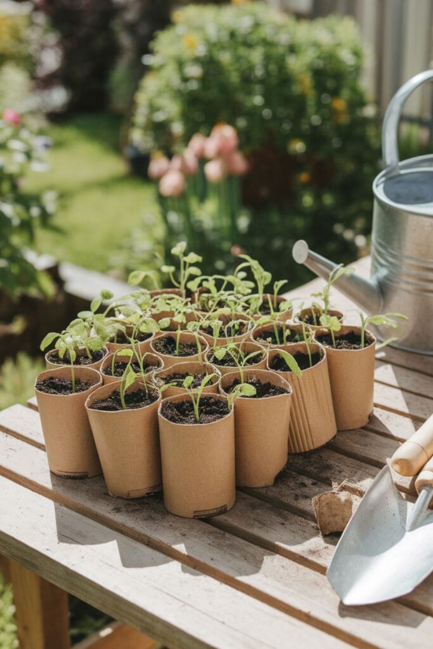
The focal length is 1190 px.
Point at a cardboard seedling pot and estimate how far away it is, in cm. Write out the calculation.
Pixel: (198, 464)
Edges: (186, 396), (199, 516)
Size in the image = √((199 − 186)² + (516 − 396)²) = 121 px
Actual size ≈ 10.0 cm
Distance = focal length × actual size / size in the image = 1190 × 10.0 / 121 = 98.3 cm
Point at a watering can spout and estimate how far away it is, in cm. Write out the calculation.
Pixel: (345, 282)
Edges: (293, 246), (381, 305)
Size in the image = √((381 − 293)² + (305 − 246)²) = 106 px
Actual size ≈ 10.7 cm
Distance = focal length × actual size / size in the image = 1190 × 10.7 / 106 = 120.1 cm
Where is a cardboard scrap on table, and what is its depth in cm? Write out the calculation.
Pixel: (336, 507)
Edges: (319, 528), (353, 485)
Size in the image = √((353 − 319)² + (528 − 485)²) = 55 px
Actual size ≈ 4.5 cm
Distance = focal length × actual size / size in the image = 1190 × 4.5 / 55 = 97.4 cm
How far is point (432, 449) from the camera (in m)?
1.022
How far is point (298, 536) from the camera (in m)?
0.969
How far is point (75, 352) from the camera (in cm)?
106.0
